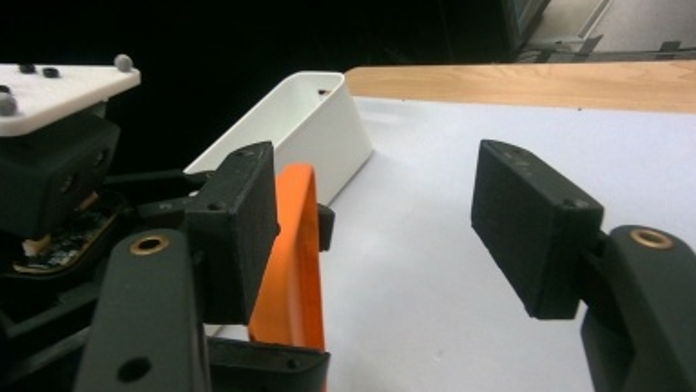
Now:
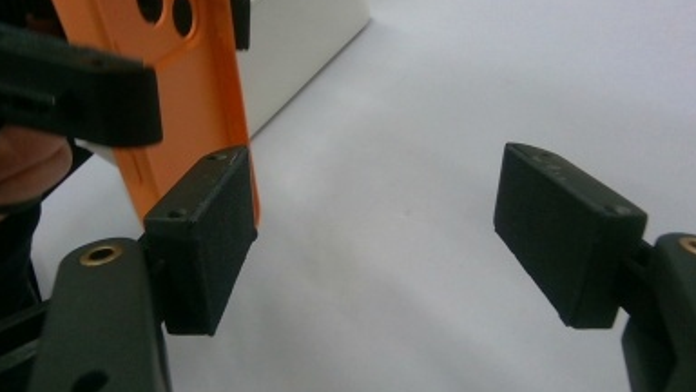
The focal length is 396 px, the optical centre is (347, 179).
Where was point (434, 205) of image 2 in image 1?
[465, 343]
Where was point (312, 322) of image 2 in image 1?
out of view
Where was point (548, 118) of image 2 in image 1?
hidden
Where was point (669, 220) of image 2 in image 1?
hidden
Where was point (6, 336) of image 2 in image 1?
on the gripper
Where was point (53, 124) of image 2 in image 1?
moved
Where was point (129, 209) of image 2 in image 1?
hidden
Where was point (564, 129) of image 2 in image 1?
hidden
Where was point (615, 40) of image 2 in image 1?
[599, 174]
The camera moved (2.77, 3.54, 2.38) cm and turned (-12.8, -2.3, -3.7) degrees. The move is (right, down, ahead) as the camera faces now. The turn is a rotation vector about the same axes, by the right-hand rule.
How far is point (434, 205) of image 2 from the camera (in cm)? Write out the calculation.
Match in image 1: (465, 343)
Lens distortion: small
Corrected for the turn = (465, 343) rotated by (12.8, 2.3, 3.7) degrees = (467, 255)
Parallax in y = 255 − 205 = 50 px
Pixels from centre = 255 − 179 = 76 px
Depth = (focal length × move down − pixels from centre × move ahead) ÷ parallax = (396 × 3.54 − 76 × 2.38) ÷ 50 = (1401.84 − 180.88) ÷ 50 = 1220.96 ÷ 50 = 24.4 cm
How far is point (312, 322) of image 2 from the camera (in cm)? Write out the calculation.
Match in image 1: out of view, so can't triangulate
Depth by eye ≈ 23.0 cm
